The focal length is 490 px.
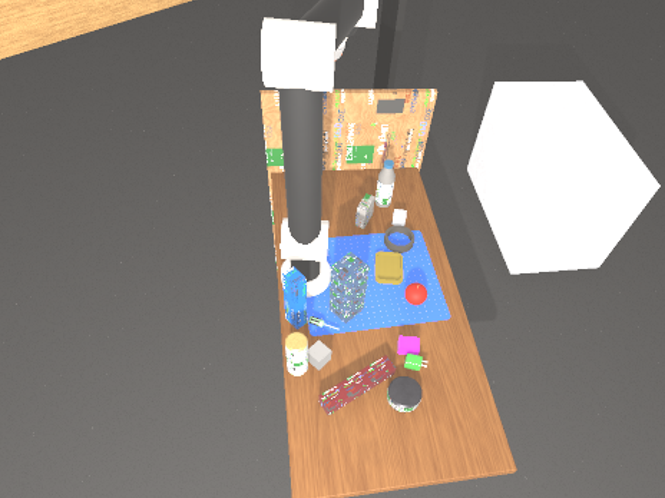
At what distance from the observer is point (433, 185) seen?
2.75 meters

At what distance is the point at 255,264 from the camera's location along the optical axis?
2335 millimetres

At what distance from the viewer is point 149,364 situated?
1980 millimetres

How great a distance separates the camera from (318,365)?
47.77 inches

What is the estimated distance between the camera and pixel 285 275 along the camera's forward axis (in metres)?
1.18

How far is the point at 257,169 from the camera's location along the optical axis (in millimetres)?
2772

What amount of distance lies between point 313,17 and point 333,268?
550 millimetres

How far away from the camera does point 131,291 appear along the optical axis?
2.21m

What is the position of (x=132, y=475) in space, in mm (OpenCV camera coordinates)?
(-697, 795, 1697)

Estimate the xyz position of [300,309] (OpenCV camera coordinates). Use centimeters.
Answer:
(-8.2, 15.8, 125.2)

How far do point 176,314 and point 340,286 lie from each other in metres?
1.15

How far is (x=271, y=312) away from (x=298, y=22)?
1.49 meters

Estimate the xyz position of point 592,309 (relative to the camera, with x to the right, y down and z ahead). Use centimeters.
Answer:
(123.2, 28.9, 222.4)

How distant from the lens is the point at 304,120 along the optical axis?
0.94 metres

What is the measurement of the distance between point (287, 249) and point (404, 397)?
471 mm

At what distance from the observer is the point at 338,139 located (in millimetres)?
1647

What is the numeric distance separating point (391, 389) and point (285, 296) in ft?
1.16

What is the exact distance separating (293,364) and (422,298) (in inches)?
16.03
